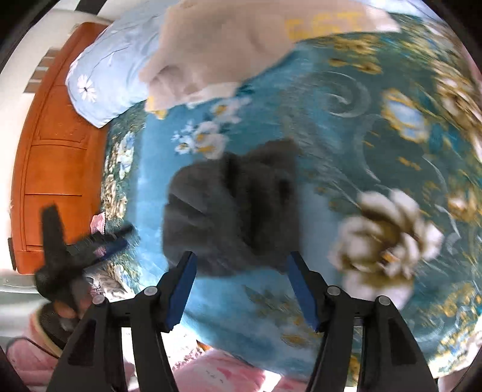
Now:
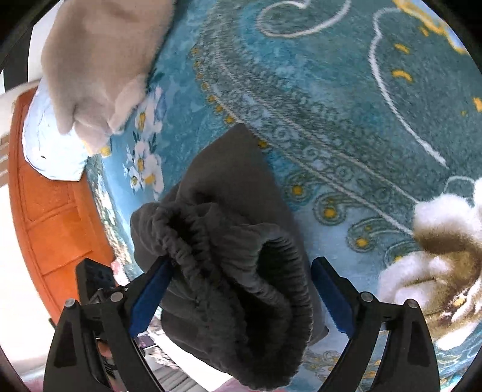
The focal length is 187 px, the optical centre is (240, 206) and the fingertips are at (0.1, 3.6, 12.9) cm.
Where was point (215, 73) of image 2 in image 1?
[289, 111]
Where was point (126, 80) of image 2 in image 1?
[227, 79]
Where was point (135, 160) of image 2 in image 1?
[195, 132]
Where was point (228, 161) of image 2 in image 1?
[277, 152]
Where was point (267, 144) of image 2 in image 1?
[302, 153]
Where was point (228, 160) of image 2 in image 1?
[276, 152]
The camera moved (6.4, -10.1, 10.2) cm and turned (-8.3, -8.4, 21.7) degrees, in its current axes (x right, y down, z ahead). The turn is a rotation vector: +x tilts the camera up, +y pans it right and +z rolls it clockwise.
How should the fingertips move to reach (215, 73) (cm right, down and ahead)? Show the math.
Same point in image 1: (289, 111)
Lens distortion: too large to triangulate
Estimated depth ≈ 11.7 cm
Right of the camera ≈ -2.0 cm
Down from the camera ≈ -10.4 cm
From the fingertips = (right, down, depth) - fingertips = (-2.0, -10.4, 11.7) - (0.1, 3.6, 12.9) = (-2.1, -14.0, -1.2) cm
If I closed now, would that point be between the fingertips? no
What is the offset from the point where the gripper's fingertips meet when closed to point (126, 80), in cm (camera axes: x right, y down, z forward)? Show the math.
Same point in image 1: (227, 79)
Lens distortion: too large to triangulate
Estimated depth ≈ 16.9 cm
Right of the camera ≈ -15.2 cm
Down from the camera ≈ -16.7 cm
From the fingertips = (right, down, depth) - fingertips = (-15.2, -16.7, 16.9) - (0.1, 3.6, 12.9) = (-15.3, -20.3, 4.0) cm
If I closed now, would that point be between the fingertips? no
